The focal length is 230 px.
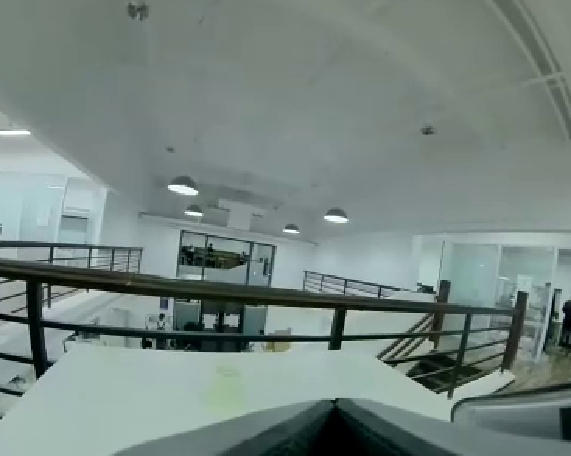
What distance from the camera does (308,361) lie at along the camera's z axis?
0.84 metres

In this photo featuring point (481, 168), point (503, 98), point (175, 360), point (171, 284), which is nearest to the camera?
point (175, 360)

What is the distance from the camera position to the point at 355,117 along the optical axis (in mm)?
3601

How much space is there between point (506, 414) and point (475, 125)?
13.655 feet

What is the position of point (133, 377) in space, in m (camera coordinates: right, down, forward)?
(-0.466, 0.396, 0.557)

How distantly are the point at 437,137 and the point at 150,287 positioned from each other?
4.25 m

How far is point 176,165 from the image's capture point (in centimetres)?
555.4

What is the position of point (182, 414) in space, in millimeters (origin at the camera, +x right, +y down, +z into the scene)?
(-270, 421, 443)

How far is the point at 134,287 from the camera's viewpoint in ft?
2.82

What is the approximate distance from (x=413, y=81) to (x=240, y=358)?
3472mm

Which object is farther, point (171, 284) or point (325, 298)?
point (325, 298)

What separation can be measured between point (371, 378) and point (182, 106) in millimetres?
4398

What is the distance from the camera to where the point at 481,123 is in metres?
2.72

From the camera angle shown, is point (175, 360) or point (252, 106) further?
point (252, 106)

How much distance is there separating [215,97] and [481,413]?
13.955 ft

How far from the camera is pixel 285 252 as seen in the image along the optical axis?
261.39 inches

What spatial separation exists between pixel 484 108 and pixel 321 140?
8.894 ft

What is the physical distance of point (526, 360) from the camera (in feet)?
8.18

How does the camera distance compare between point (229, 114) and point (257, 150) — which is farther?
point (257, 150)

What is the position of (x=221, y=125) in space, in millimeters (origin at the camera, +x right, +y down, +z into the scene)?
(-1142, -1825, 4250)

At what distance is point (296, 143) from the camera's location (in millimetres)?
4615

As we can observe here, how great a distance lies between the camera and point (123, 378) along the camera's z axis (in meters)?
0.54

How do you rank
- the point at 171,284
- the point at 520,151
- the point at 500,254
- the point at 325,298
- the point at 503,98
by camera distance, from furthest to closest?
the point at 500,254
the point at 520,151
the point at 503,98
the point at 325,298
the point at 171,284
